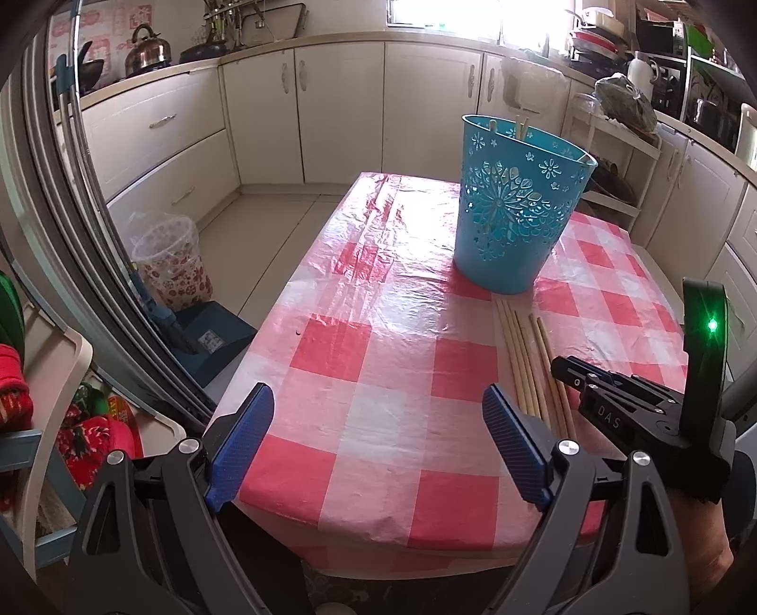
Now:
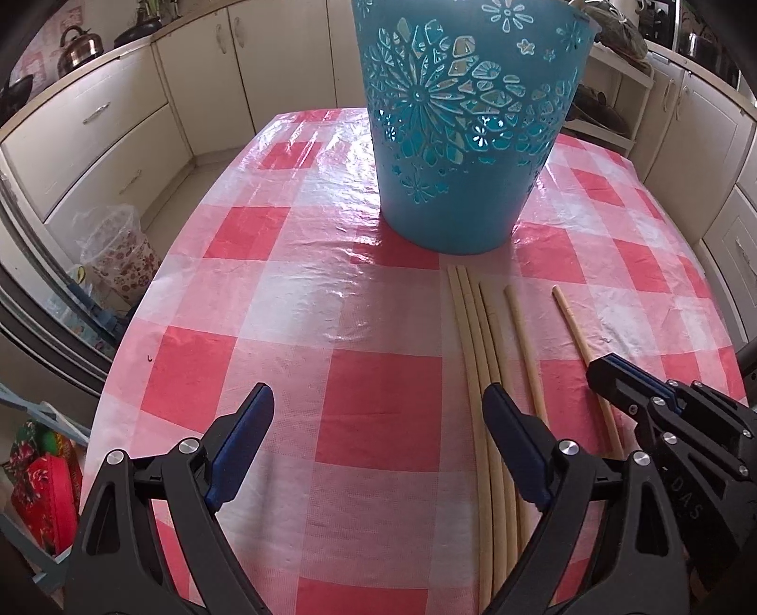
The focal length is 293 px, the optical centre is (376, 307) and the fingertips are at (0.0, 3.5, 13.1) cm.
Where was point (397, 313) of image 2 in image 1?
[470, 322]
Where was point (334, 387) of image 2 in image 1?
[439, 357]
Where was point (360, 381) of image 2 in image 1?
[453, 355]
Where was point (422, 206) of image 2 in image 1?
[487, 262]
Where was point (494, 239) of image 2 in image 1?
[523, 286]
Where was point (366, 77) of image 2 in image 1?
[468, 182]
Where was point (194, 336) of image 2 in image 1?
[337, 321]
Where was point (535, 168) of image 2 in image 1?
[551, 245]
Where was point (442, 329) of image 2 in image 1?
[495, 333]
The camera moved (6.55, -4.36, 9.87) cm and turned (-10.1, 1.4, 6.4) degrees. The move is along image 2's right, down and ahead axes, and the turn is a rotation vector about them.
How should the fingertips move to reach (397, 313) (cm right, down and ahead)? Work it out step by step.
Same point in image 1: (470, 322)
Lens distortion: too large to triangulate
Depth ≈ 15.3 cm
Right of the camera = (x − centre x) × depth ÷ focal length = (397 − 376) × 15.3 ÷ 293 = 1.1 cm
Down from the camera = (y − centre y) × depth ÷ focal length = (313 − 307) × 15.3 ÷ 293 = 0.3 cm
From the fingertips = (right, down, depth) − fingertips = (1.1, 0.3, 15.3) − (0.0, 3.5, 13.1) = (1.1, -3.2, 2.2) cm
Is that point where the fingertips would close? no
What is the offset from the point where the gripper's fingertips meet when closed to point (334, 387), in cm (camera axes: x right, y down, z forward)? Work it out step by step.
Same point in image 1: (439, 357)
Lens distortion: small
Without the rotation = (439, 357) rotated by (10.1, -1.4, -6.4) degrees = (433, 298)
Shift in x = 433 − 334 = 99 px
Pixels from centre = 433 − 376 = 57 px
Depth = (focal length × move right − pixels from centre × move ahead) ÷ shift = (293 × 6.55 − 57 × 9.87) ÷ 99 = (1919.15 − 562.59) ÷ 99 = 1356.56 ÷ 99 = 13.7 cm
Right of the camera = (x − centre x) × depth ÷ focal length = (334 − 376) × 13.7 ÷ 293 = -2.0 cm
Down from the camera = (y − centre y) × depth ÷ focal length = (387 − 307) × 13.7 ÷ 293 = 3.7 cm
From the fingertips = (right, down, depth) − fingertips = (-2.0, 3.7, 13.7) − (0.0, 3.5, 13.1) = (-2.0, 0.2, 0.6) cm
Is that point where the fingertips would close? maybe
